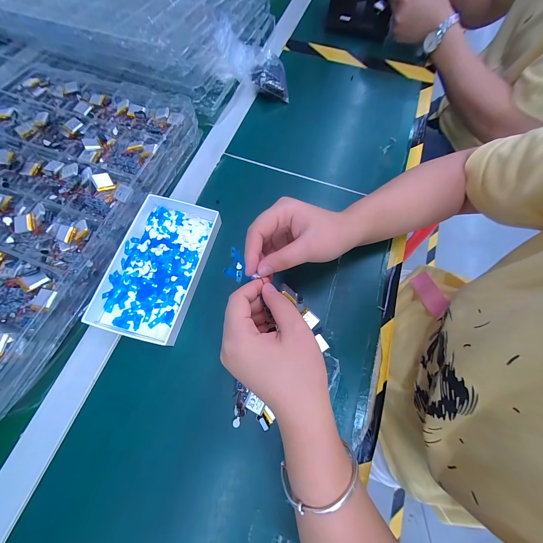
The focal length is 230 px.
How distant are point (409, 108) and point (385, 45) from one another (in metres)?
0.150

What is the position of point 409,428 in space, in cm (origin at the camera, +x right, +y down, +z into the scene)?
(19.8, 22.4, 33.0)

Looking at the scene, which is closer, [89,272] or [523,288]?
[523,288]

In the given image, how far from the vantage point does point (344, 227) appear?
0.728ft

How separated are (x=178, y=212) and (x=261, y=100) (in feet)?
0.854

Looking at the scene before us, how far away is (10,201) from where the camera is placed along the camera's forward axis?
0.974ft

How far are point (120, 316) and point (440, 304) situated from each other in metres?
0.453

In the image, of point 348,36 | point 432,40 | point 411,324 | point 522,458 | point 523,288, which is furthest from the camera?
point 348,36

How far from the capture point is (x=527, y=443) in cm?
17.7

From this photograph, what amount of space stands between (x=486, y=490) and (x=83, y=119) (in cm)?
62.3

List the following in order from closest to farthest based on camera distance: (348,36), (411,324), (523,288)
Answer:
1. (523,288)
2. (411,324)
3. (348,36)

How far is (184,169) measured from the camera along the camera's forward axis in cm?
35.7

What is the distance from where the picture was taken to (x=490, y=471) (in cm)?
19.3

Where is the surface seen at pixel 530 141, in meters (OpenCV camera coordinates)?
(0.249, -0.125, 0.223)

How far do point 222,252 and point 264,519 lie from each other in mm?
317

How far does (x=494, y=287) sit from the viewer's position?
0.232 metres

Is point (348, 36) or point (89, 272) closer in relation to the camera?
point (89, 272)

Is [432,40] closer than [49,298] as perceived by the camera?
No

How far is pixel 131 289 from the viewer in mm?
288

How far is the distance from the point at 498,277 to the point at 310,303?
19.1 centimetres

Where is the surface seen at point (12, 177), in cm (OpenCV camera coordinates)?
(-35.0, -12.7, 31.2)

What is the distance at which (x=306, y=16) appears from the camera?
0.494m

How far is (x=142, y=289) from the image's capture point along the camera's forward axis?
28.9cm
